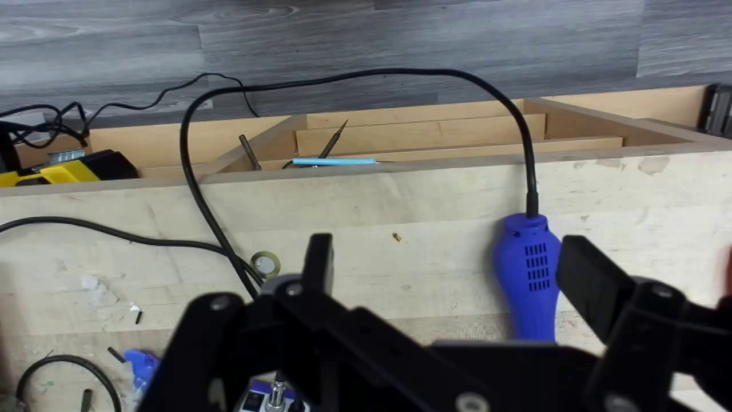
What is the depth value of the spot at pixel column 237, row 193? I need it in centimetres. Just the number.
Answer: 34.9
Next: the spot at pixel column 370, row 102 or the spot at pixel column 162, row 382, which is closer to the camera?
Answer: spot at pixel column 162, row 382
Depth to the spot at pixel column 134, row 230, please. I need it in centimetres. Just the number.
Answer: 36.2
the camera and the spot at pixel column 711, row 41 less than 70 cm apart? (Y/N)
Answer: N.
